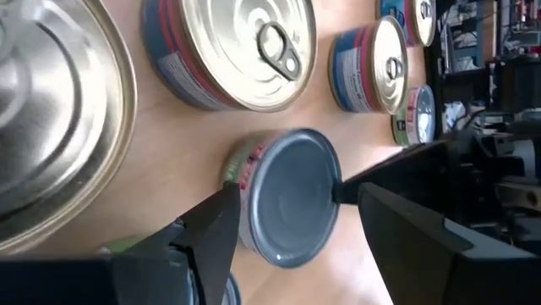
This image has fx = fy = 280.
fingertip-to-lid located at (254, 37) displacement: 0.7 in to the left / 2.4 in up / 1.8 in forward
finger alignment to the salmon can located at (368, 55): 2.8 in to the right / 2.0 in up
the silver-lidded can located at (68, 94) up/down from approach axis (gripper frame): 1.7 in up
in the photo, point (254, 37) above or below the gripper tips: above
